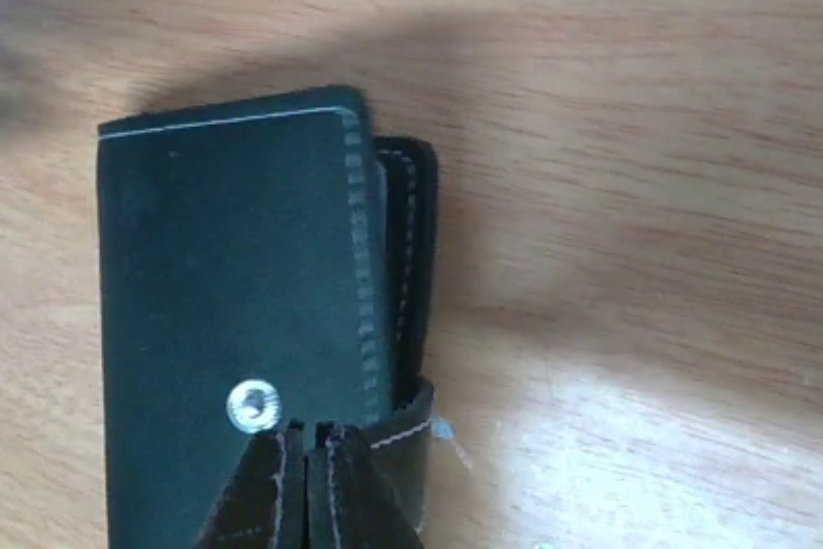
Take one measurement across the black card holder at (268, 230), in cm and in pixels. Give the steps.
True span ≈ 6.2 cm
Edge pixels: (105, 362), (420, 353)
Span in the image = √((420 − 105)² + (362 − 353)²) = 315 px
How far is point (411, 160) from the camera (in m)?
0.146
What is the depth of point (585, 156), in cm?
13.8
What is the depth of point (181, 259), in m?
0.149
